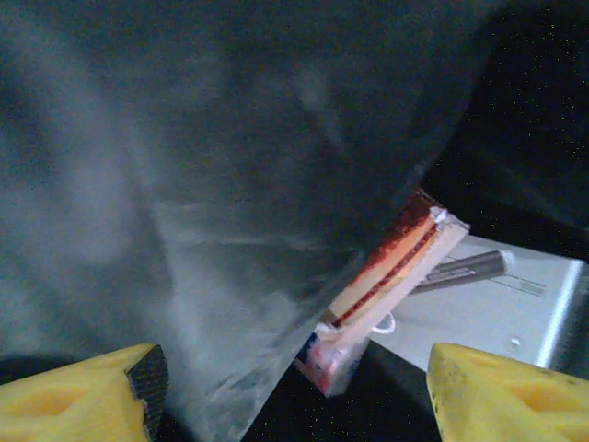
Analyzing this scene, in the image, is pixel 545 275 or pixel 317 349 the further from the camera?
pixel 317 349

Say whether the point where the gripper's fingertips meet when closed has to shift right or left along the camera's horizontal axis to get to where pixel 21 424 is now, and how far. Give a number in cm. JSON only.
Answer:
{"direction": "left", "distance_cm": 4.5}

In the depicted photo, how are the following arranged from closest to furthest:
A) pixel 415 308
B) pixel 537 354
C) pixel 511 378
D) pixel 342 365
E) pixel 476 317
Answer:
pixel 511 378 < pixel 537 354 < pixel 476 317 < pixel 415 308 < pixel 342 365

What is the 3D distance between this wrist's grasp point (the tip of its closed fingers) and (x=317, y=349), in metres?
0.17

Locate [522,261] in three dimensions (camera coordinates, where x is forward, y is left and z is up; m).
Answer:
(0.177, -0.112, -0.018)

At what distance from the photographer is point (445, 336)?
19.5 cm

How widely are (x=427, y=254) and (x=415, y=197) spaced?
3.1cm

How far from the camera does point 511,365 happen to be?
76mm

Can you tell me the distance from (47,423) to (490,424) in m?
0.08

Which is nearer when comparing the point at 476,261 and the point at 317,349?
the point at 476,261

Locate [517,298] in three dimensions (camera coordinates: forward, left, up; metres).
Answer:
(0.175, -0.109, -0.036)

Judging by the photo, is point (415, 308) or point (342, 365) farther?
point (342, 365)

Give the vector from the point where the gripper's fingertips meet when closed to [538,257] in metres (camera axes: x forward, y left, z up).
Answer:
(0.079, -0.117, 0.020)

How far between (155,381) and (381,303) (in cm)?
14.2

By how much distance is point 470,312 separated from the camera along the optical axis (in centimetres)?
18.9

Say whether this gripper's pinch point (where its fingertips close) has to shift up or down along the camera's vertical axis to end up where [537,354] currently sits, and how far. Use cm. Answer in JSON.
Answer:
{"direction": "down", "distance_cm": 2.4}

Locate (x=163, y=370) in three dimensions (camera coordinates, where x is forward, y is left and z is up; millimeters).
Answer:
(93, 34, -38)

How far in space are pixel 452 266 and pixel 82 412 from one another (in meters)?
0.18

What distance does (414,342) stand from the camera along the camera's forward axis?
8.18 inches

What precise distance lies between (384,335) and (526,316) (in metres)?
0.08

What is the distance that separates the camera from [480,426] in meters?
0.07

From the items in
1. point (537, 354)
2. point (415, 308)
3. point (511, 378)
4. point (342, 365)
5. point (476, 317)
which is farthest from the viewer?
point (342, 365)

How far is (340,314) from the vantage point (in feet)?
0.69

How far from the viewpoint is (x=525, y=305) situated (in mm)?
172

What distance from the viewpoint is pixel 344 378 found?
255mm

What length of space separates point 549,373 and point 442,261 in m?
0.14

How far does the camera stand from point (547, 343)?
16.2cm
